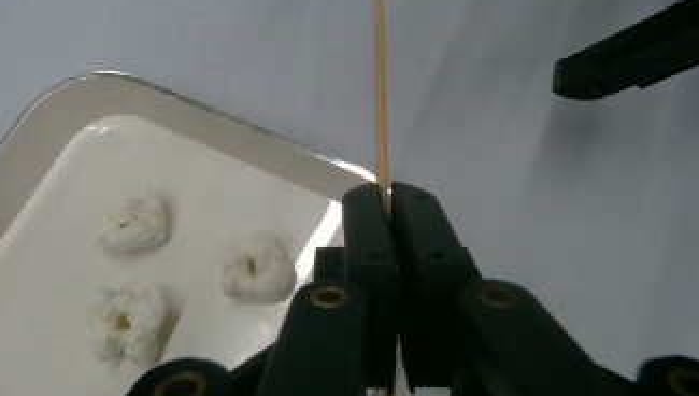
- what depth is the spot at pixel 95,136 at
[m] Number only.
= 0.175
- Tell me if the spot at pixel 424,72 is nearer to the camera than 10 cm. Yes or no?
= no
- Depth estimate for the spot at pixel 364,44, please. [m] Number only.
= 0.186
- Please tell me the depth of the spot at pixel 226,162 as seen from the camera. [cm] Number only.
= 16.9
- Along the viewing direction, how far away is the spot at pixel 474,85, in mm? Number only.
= 177
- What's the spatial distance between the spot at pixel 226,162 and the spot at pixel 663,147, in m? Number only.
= 0.154
